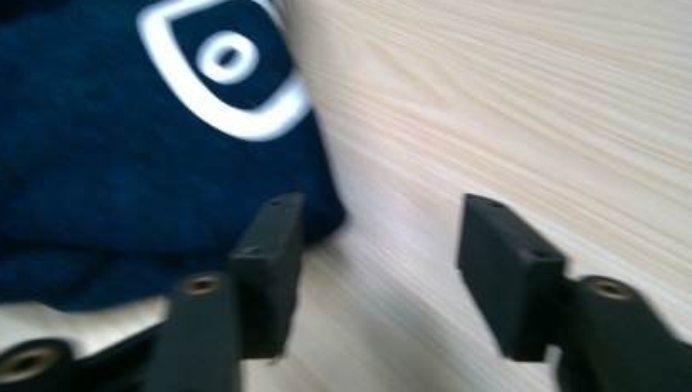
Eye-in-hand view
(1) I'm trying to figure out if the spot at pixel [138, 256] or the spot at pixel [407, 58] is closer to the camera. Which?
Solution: the spot at pixel [138, 256]
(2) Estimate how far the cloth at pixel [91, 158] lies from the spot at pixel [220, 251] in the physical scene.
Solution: about 4.6cm
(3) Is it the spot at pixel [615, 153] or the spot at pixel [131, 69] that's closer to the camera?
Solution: the spot at pixel [131, 69]
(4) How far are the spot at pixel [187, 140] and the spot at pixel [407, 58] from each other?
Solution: about 14.3cm
